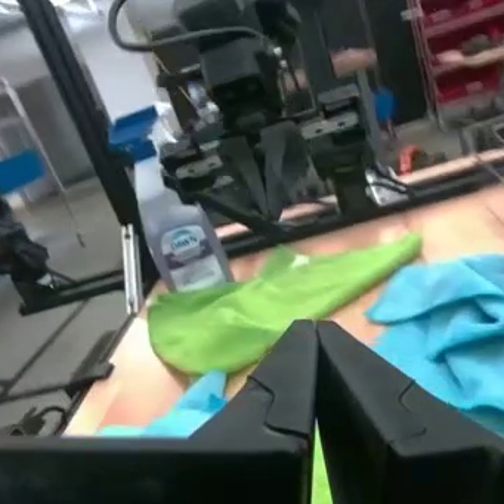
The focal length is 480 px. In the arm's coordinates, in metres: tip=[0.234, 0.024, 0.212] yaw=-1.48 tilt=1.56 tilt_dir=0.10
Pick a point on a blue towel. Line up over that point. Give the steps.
Blue towel: at (466, 309)
Going straight down, the gripper lands: below the picture
Offset right in the picture: about 0.098 m
Offset up in the picture: about 0.268 m
Picture right, in the arm's axes = (cos(yaw), sin(yaw)) = (cos(-1.48), sin(-1.48)) = (0.091, -0.996)
Picture up, in the arm's axes = (-sin(yaw), cos(yaw)) = (0.996, 0.091)
Move = offset right * picture right + offset up * picture up = 0.098 * (0.091, -0.996) + 0.268 * (0.996, 0.091) = (0.276, -0.073) m
Goal = tip + move = (0.234, 0.024) + (0.276, -0.073) = (0.510, -0.049) m
Length of the move = sqrt(0.276^2 + (-0.073)^2) = 0.285 m
Lined up before moving (within 0.02 m)? 0.285 >= 0.02, so no
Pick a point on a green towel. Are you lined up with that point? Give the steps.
Green towel: at (216, 325)
Going straight down, the gripper lands: below the picture
Offset right in the picture: about -0.136 m
Offset up in the picture: about 0.355 m
Picture right, in the arm's axes = (cos(yaw), sin(yaw)) = (cos(-1.48), sin(-1.48)) = (0.091, -0.996)
Picture up, in the arm's axes = (-sin(yaw), cos(yaw)) = (0.996, 0.091)
Move = offset right * picture right + offset up * picture up = -0.136 * (0.091, -0.996) + 0.355 * (0.996, 0.091) = (0.341, 0.168) m
Goal = tip + move = (0.234, 0.024) + (0.341, 0.168) = (0.575, 0.192) m
Length of the move = sqrt(0.341^2 + 0.168^2) = 0.380 m
Lined up (within 0.02 m)? 0.380 >= 0.02, so no
